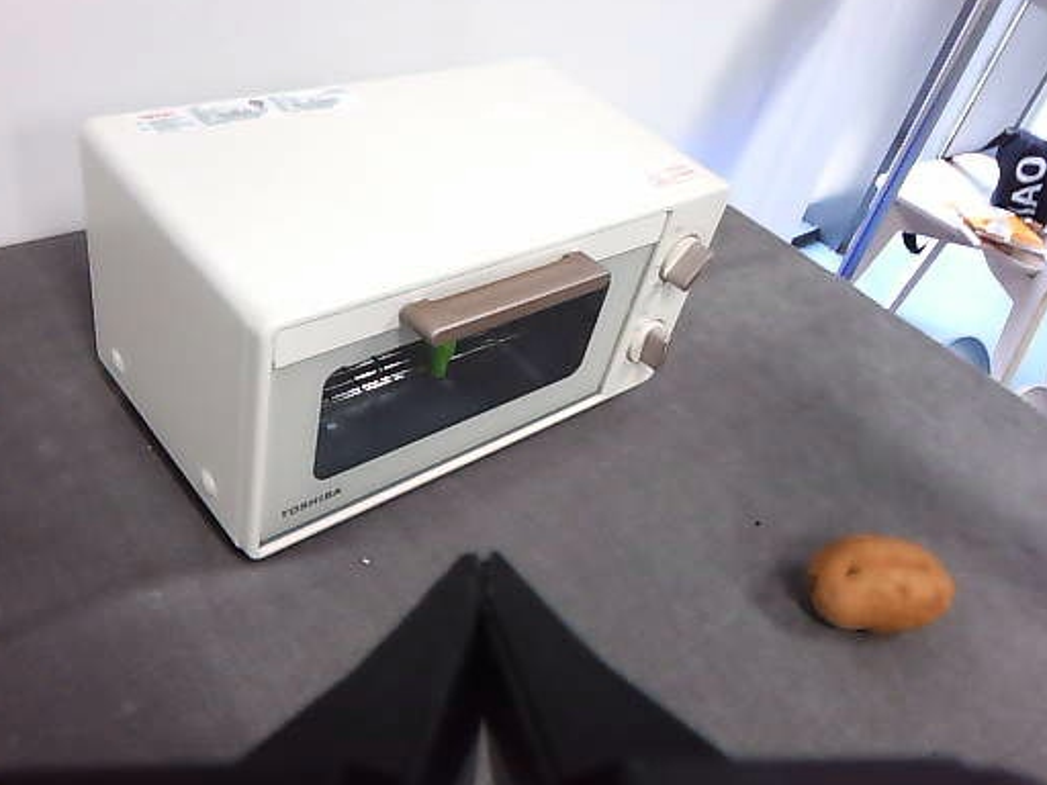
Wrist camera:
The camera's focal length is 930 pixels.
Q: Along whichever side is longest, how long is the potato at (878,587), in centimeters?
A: about 9.1 centimeters
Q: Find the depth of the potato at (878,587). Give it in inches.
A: about 23.4 inches
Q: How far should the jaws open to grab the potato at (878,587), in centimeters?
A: about 6.3 centimeters
